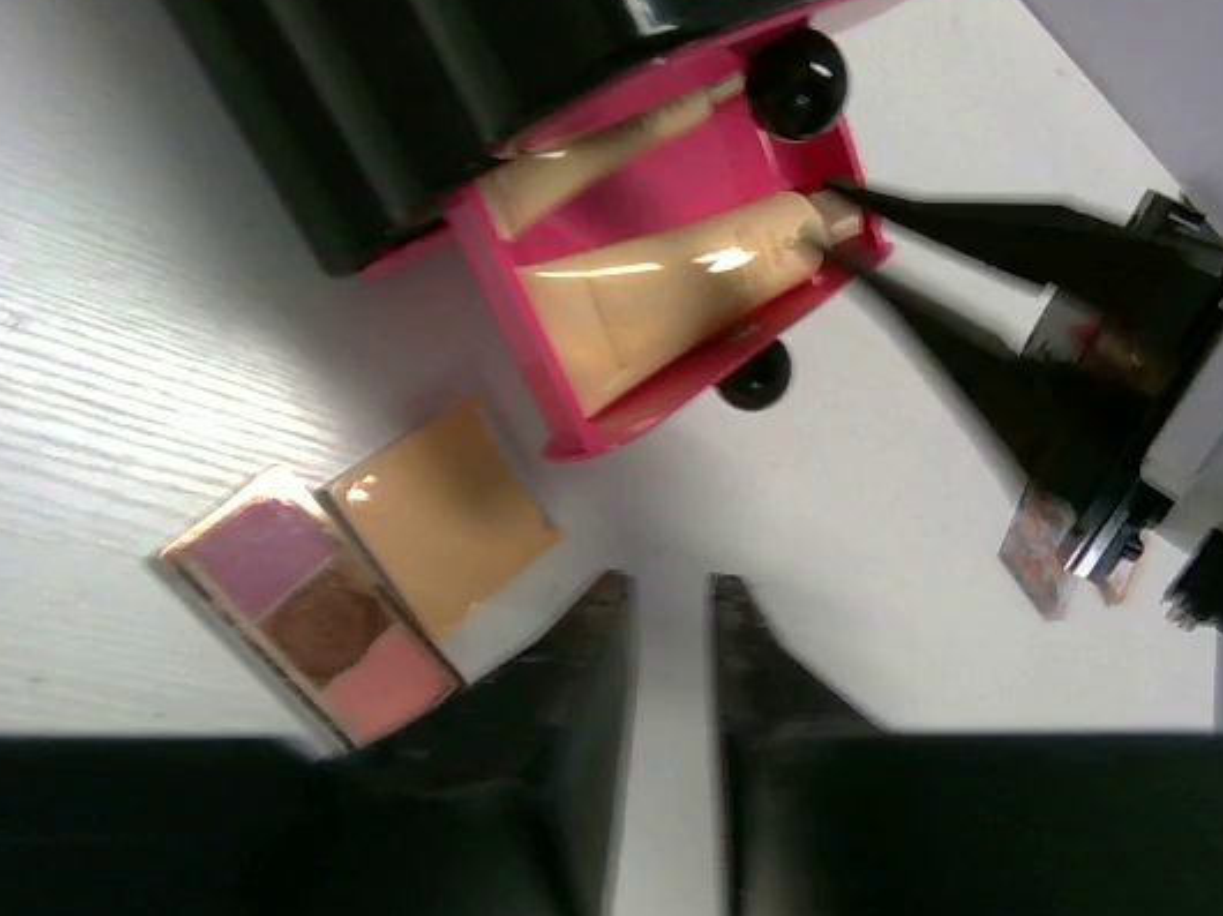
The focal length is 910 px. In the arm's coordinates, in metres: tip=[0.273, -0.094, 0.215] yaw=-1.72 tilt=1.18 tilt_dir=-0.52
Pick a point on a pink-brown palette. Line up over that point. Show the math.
Pink-brown palette: at (271, 564)
Spot straight below the gripper: (287, 608)
Offset right in the image ≈ -0.006 m
Offset up in the image ≈ 0.014 m
Image right, in the arm's axes = (cos(yaw), sin(yaw)) = (cos(-1.72), sin(-1.72)) = (-0.149, -0.989)
Image up, in the arm's axes = (-sin(yaw), cos(yaw)) = (0.989, -0.149)
Move = offset right * image right + offset up * image up = -0.006 * (-0.149, -0.989) + 0.014 * (0.989, -0.149) = (0.015, 0.004) m
Target = tip + move = (0.273, -0.094) + (0.015, 0.004) = (0.288, -0.090) m
Distance to move = sqrt(0.015^2 + 0.004^2) = 0.016 m
Already lined up (within 0.02 m)? 0.016 < 0.02, so yes
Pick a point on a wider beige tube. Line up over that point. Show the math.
Wider beige tube: at (624, 308)
Spot straight below the gripper: (287, 608)
Offset right in the image ≈ 0.071 m
Offset up in the image ≈ 0.097 m
Image right, in the arm's axes = (cos(yaw), sin(yaw)) = (cos(-1.72), sin(-1.72)) = (-0.149, -0.989)
Image up, in the arm's axes = (-sin(yaw), cos(yaw)) = (0.989, -0.149)
Move = offset right * image right + offset up * image up = 0.071 * (-0.149, -0.989) + 0.097 * (0.989, -0.149) = (0.085, -0.085) m
Target = tip + move = (0.273, -0.094) + (0.085, -0.085) = (0.358, -0.179) m
Distance to move = sqrt(0.085^2 + (-0.085)^2) = 0.120 m
Already lined up (within 0.02 m)? 0.120 >= 0.02, so no
